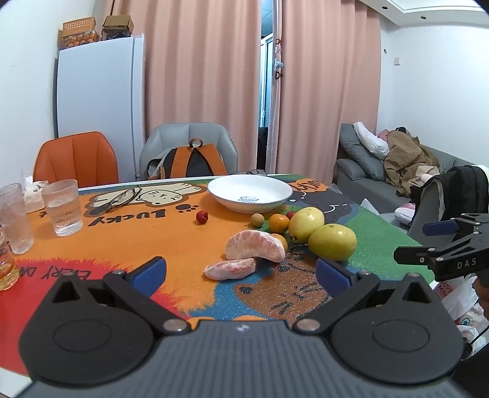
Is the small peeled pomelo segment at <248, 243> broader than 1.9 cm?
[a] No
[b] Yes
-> b
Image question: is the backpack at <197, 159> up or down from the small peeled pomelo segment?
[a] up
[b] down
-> a
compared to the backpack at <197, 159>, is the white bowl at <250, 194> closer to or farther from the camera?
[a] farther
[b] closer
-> b
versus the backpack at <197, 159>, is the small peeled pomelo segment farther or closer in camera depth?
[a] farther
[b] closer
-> b
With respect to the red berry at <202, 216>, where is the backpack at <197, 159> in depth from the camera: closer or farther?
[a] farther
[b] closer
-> a
